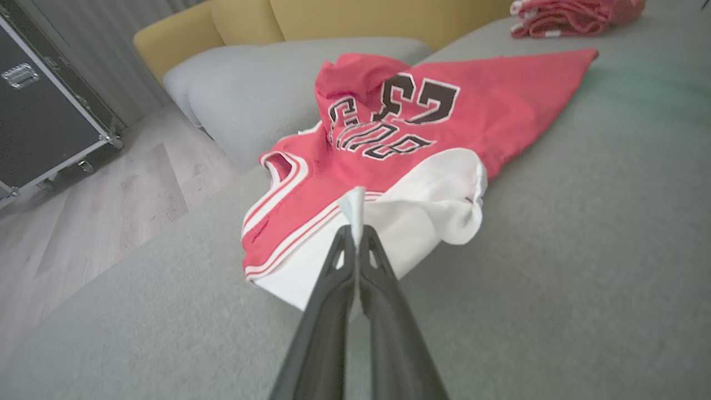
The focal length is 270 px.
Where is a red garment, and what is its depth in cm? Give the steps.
Position in the image: (554, 18)
Edges: (522, 19), (634, 19)
Size in pixels = 634 - 522 = 112 px
Real size ≈ 16.9 cm
Depth = focal length × real size / size in pixels = 270 × 16.9 / 112 = 40.7 cm
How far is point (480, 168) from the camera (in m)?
0.189
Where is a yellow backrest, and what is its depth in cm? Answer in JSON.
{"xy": [433, 21], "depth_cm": 73.4}
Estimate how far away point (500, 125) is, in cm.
24.4
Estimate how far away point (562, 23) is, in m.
0.388
